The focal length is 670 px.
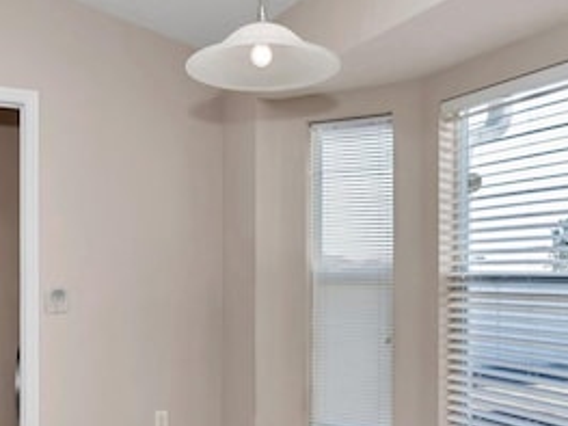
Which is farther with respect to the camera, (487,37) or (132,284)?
(132,284)

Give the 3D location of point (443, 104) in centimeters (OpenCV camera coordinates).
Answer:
(68, -45, 295)

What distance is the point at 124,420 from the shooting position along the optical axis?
3.36 m

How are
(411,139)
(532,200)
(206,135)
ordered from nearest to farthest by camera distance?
(532,200)
(411,139)
(206,135)

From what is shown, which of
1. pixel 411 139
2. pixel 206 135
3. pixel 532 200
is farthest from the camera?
pixel 206 135

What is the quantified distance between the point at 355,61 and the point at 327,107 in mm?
501

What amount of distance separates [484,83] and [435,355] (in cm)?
115

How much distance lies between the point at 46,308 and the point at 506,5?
238 centimetres

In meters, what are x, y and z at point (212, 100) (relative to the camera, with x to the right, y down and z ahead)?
(-0.39, -0.60, 3.73)

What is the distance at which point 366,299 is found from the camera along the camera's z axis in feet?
10.5

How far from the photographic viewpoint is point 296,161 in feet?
11.0

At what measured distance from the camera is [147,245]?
3493 mm

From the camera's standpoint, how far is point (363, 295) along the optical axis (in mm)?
3200

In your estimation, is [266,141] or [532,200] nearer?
[532,200]

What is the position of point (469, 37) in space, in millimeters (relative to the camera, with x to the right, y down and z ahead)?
(681, -630, 2555)

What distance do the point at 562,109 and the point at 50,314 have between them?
2.41 meters

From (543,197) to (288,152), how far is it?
4.24ft

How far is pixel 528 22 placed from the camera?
240cm

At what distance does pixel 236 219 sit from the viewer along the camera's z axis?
352 cm

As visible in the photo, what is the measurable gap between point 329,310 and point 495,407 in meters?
0.95

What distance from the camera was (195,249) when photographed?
3609 millimetres

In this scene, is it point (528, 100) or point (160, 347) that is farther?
point (160, 347)

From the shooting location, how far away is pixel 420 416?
2.96 metres
